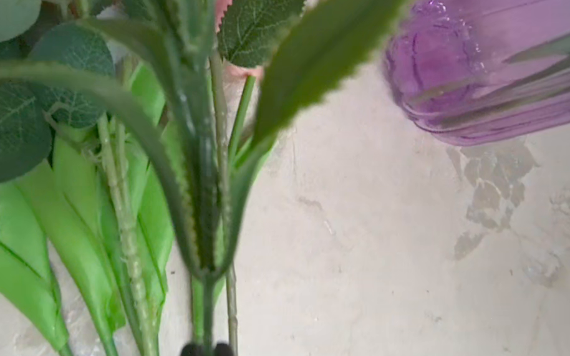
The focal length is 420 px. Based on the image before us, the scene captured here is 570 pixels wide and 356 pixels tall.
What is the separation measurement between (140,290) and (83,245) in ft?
0.095

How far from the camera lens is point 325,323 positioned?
9.84 inches

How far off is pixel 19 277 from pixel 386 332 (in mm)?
208

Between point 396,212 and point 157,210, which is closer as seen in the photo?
point 157,210

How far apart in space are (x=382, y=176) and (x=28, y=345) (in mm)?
210

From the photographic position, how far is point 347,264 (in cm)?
26.0

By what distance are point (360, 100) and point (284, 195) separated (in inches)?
3.13

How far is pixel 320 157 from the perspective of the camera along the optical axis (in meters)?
0.251

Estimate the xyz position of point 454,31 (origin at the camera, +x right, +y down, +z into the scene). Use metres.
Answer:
(0.089, -0.075, 0.238)

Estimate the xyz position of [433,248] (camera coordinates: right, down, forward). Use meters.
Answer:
(0.093, 0.041, 0.300)

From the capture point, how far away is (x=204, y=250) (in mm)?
88

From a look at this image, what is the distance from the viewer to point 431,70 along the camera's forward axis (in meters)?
0.256

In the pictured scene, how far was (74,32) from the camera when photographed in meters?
0.129

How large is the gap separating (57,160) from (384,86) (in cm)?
20.6

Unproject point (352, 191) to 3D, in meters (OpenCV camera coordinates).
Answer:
(0.038, 0.006, 0.264)

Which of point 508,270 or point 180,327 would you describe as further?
point 508,270

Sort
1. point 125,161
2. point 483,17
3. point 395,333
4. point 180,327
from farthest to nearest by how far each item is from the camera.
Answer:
point 395,333 > point 483,17 > point 180,327 > point 125,161

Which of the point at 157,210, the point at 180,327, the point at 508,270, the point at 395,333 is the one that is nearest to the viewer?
the point at 157,210

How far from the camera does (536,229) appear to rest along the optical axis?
1.193 ft

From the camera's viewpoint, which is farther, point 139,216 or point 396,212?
point 396,212

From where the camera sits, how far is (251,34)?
16.8 cm

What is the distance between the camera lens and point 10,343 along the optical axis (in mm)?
161

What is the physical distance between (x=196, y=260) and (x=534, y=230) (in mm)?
340
